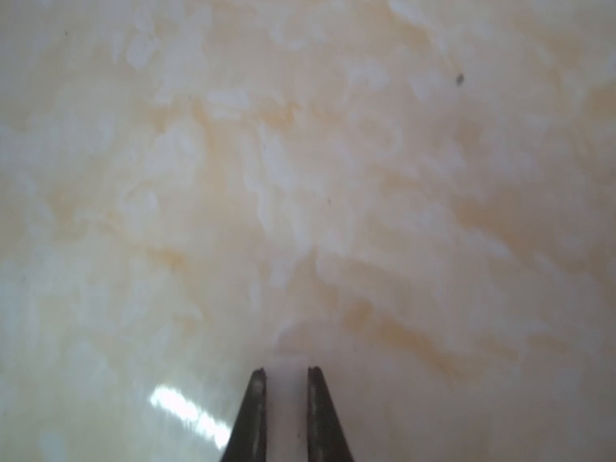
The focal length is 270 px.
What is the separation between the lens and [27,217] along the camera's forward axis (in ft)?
0.369

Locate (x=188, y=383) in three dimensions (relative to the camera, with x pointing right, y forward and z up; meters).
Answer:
(-0.048, 0.104, -0.056)

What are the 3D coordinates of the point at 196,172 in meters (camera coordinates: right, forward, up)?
(-0.048, 0.114, 0.024)

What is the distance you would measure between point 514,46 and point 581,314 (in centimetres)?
9.9

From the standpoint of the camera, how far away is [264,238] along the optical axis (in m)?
0.110

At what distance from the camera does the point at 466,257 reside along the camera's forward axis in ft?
0.356

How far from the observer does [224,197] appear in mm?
112

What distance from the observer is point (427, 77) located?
0.116 meters

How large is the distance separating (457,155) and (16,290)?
0.637 ft

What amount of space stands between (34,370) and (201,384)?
74 millimetres

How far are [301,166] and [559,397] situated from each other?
0.120 m

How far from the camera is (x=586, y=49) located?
116mm

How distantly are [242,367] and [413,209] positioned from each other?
0.290ft

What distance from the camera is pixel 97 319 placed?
0.352ft

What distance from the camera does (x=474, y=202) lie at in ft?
0.363

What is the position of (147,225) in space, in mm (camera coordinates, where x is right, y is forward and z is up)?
(-69, 111, 2)

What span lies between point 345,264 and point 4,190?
15.8cm

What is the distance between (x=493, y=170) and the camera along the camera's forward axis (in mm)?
112
